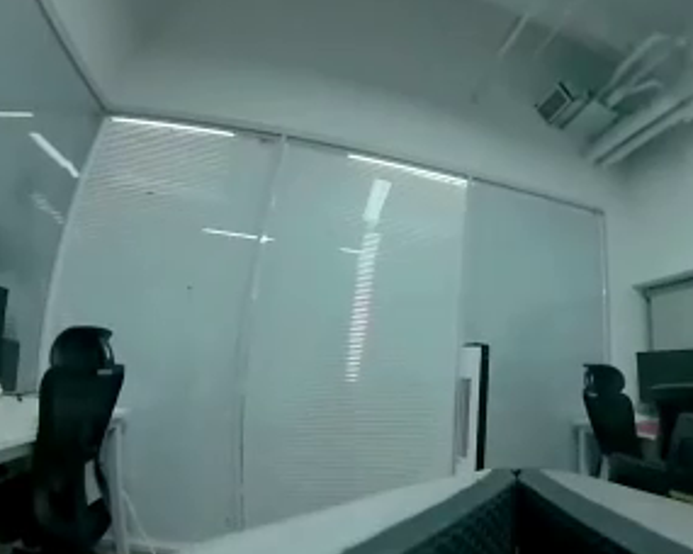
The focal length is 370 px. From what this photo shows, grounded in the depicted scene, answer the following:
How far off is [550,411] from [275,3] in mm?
3483

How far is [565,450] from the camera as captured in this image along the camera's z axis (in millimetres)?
1991

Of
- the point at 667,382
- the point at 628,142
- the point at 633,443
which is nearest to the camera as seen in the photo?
the point at 633,443

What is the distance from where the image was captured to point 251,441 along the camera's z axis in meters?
1.941

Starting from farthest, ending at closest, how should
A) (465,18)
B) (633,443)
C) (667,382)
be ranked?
(465,18) > (667,382) > (633,443)

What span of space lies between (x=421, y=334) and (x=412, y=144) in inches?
48.94

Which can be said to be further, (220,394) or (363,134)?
(363,134)

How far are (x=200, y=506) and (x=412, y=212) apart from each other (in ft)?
6.660

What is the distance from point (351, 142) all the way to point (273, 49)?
0.890 metres

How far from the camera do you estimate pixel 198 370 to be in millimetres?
2007

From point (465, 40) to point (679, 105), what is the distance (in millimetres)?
1739

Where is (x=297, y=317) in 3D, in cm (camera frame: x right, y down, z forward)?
(-26.5, 21.4, 210.2)

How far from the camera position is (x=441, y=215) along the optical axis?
2.291 meters

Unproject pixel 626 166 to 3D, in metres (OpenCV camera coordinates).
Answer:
(2.343, -1.046, 2.492)

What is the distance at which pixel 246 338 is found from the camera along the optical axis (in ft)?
6.771

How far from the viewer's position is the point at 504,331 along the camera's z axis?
7.054 ft

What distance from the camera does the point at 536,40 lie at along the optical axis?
95.68 inches

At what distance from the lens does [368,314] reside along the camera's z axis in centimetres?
212.7

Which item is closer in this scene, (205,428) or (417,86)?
(205,428)

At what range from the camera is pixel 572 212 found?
2384 mm

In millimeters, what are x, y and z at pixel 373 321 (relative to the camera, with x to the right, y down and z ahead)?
(143, 253, 2117)

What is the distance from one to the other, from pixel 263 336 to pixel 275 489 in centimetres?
80.1

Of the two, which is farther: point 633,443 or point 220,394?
point 220,394
